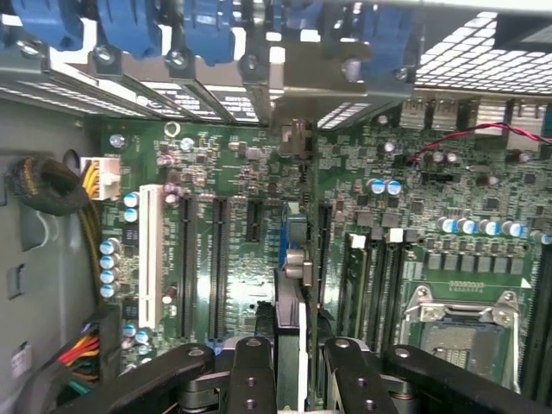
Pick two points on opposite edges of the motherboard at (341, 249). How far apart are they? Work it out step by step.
Real size: about 27.5 cm
Edges: (104, 238), (540, 260)
Size in the image = sqrt((540 - 104)^2 + (260 - 238)^2) = 437 px
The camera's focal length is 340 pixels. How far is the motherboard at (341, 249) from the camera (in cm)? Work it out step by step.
Distance = focal length * real size / size in the image = 340 * 27.5 / 437 = 21.4 cm
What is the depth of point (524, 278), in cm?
21.4
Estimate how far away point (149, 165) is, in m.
0.20
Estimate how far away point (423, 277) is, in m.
0.21
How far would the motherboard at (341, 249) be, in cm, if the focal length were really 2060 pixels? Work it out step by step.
Distance = focal length * real size / size in the image = 2060 * 27.5 / 437 = 129.6 cm
